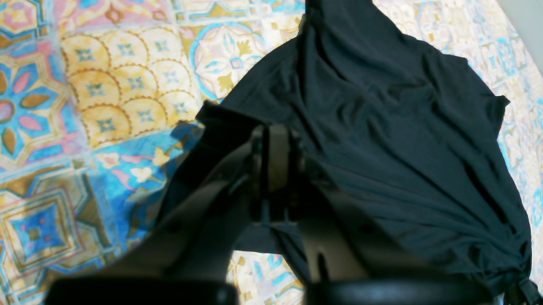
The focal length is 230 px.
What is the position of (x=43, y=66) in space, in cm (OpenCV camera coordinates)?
(-16.9, -6.4, 16.5)

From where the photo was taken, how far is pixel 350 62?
281 mm

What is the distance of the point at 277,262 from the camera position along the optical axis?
22.6cm

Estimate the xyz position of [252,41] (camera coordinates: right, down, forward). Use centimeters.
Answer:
(-2.4, -11.7, 23.8)

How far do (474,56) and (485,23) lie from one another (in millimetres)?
105

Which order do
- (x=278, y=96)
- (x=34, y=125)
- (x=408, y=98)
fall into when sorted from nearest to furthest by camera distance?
(x=34, y=125) → (x=278, y=96) → (x=408, y=98)

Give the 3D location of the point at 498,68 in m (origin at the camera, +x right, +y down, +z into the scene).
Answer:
(0.455, -0.177, 0.464)

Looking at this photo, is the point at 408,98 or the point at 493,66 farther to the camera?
the point at 493,66

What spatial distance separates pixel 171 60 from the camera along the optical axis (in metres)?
0.20

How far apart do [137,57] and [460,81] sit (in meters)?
0.46

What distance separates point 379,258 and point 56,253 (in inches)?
8.24

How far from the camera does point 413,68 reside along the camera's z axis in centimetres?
33.6

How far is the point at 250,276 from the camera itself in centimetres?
21.3

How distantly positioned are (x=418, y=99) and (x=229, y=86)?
10.59 inches

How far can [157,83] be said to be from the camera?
196 millimetres

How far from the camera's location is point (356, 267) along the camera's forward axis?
2.20 inches

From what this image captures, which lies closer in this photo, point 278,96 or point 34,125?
point 34,125

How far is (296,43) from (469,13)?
1.381 feet

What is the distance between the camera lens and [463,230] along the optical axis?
329mm

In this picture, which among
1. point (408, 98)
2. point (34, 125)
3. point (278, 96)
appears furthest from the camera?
point (408, 98)

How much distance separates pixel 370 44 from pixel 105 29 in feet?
0.95

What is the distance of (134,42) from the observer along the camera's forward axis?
19.1 cm

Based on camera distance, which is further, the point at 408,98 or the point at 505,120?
the point at 505,120
